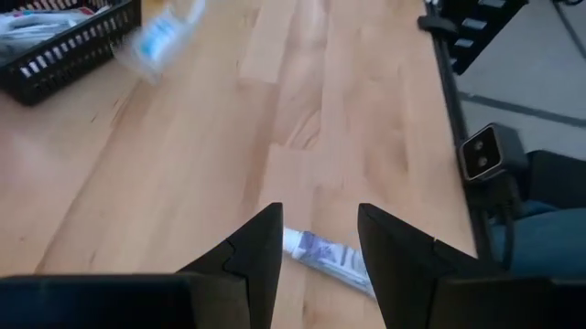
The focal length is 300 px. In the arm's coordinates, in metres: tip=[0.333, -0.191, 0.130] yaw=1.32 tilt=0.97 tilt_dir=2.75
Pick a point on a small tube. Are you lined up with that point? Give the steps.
Small tube: at (331, 259)
Spot straight below the gripper: (273, 293)
Gap right in the image ~ 0.038 m
Gap up in the image ~ 0.021 m
Image right, in the arm's axes = (cos(yaw), sin(yaw)) = (cos(1.32), sin(1.32)) = (0.248, 0.969)
Image up, in the arm's axes = (-sin(yaw), cos(yaw)) = (-0.969, 0.248)
Move = gap right * image right + gap up * image up = 0.038 * (0.248, 0.969) + 0.021 * (-0.969, 0.248) = (-0.011, 0.042) m
Target = tip + move = (0.333, -0.191) + (-0.011, 0.042) = (0.322, -0.149) m
Length of the move = sqrt((-0.011)**2 + 0.042**2) = 0.043 m
Lined up (within 0.02 m)? 0.043 >= 0.02, so no
